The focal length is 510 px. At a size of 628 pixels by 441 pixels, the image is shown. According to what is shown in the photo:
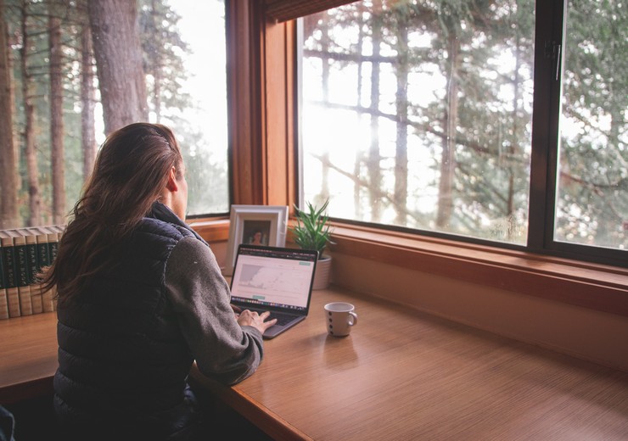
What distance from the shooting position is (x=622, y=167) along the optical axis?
1441 mm

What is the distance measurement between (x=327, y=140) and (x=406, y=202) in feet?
1.90

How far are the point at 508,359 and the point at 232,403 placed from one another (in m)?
0.73

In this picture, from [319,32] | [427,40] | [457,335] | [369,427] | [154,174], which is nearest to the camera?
[369,427]

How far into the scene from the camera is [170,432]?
117cm

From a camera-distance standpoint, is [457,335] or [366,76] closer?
[457,335]

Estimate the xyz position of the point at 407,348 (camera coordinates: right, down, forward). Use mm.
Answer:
(262, 357, 1428)

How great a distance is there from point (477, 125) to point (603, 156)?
0.45 meters

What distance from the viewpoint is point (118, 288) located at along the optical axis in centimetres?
112

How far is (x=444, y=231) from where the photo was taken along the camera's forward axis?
1.96 metres

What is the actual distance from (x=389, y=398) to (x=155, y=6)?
1.99 metres

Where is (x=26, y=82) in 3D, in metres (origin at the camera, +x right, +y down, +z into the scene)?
(-1.13, -0.54, 2.01)

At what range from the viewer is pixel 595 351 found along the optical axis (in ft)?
4.38

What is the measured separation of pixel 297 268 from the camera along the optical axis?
1742 millimetres

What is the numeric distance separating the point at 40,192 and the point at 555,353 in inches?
76.9

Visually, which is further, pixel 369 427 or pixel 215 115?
pixel 215 115

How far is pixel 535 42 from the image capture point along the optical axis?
1.58 meters

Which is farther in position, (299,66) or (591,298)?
(299,66)

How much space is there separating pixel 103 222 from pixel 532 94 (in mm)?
1325

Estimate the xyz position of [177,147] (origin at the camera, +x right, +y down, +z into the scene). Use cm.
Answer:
(-35, -19, 133)

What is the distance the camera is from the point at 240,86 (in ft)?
8.27

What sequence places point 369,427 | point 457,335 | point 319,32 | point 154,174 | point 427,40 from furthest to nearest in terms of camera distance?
point 319,32, point 427,40, point 457,335, point 154,174, point 369,427

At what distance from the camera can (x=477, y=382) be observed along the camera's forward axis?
3.97ft
